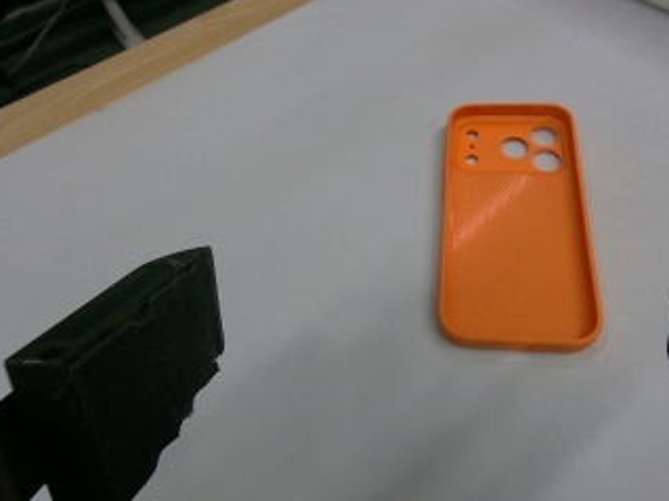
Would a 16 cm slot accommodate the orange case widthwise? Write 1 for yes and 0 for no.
1

